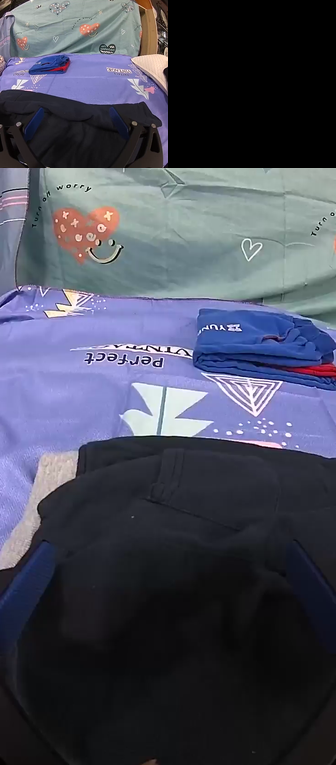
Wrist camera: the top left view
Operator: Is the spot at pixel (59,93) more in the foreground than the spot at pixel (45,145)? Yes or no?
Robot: no
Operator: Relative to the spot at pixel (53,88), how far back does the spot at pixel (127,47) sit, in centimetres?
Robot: 28.8
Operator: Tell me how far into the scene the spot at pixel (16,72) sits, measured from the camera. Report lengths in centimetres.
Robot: 39.7
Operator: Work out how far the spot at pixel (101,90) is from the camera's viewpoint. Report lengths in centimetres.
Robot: 30.4
